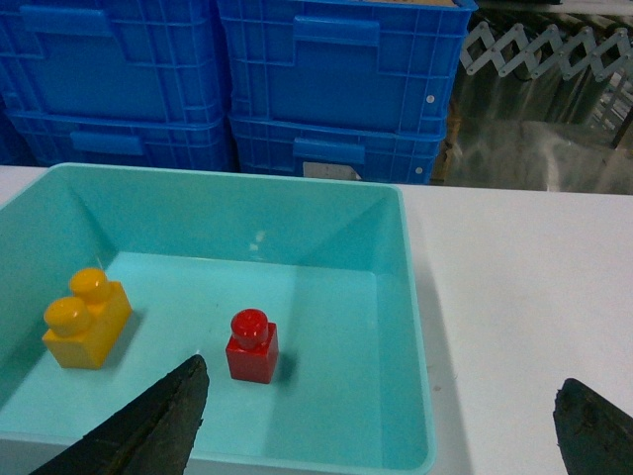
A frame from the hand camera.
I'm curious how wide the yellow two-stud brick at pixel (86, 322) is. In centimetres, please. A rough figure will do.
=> 6 cm
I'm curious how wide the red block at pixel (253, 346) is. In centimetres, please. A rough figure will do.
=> 4 cm
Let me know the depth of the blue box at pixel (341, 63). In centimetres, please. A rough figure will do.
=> 50 cm
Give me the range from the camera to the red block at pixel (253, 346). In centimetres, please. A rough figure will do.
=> 28 cm
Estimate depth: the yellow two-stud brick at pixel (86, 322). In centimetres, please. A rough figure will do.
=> 29 cm
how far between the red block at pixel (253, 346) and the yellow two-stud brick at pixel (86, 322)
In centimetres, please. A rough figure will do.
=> 13 cm
